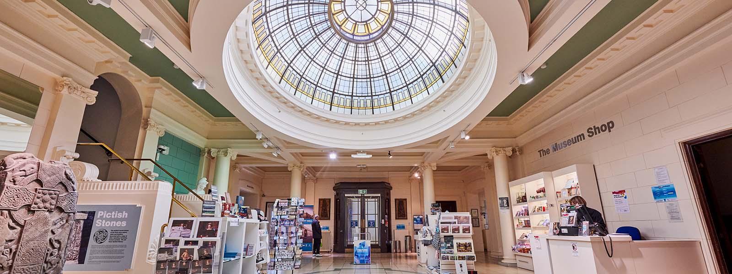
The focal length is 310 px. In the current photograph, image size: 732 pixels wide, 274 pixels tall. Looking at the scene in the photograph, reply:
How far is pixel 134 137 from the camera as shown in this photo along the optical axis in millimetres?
7234

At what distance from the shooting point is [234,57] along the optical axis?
654 cm

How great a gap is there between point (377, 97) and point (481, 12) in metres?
7.10

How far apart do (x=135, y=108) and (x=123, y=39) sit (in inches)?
90.5

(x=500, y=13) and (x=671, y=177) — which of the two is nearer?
(x=500, y=13)

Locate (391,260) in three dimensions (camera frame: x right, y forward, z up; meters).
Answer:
(0.97, 11.72, -4.65)

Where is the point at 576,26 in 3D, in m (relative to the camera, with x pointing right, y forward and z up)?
(2.87, 4.26, 1.51)

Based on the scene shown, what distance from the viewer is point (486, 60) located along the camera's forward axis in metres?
6.47

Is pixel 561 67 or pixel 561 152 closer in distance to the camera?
pixel 561 67

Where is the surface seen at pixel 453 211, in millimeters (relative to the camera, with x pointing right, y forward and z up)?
(5017, 17859, -4283)

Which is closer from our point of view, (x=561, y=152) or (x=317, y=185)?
(x=561, y=152)

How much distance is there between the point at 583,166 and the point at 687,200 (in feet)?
6.80

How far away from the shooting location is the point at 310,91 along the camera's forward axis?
10.5 metres

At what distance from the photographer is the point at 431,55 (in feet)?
32.1

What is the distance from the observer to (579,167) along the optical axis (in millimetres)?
7070

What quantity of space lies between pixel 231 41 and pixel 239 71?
928mm

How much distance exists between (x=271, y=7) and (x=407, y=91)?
16.4ft

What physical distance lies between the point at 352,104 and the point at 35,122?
7.88m

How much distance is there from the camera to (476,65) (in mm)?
7078

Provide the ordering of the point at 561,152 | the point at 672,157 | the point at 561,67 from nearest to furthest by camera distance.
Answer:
the point at 672,157, the point at 561,67, the point at 561,152

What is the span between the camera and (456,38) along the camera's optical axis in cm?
838

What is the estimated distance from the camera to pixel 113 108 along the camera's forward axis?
765 cm

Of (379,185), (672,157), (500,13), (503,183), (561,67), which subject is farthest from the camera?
(379,185)
